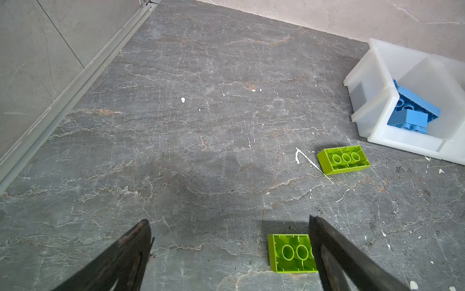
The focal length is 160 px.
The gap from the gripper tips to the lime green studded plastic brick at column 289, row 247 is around 118 mm.
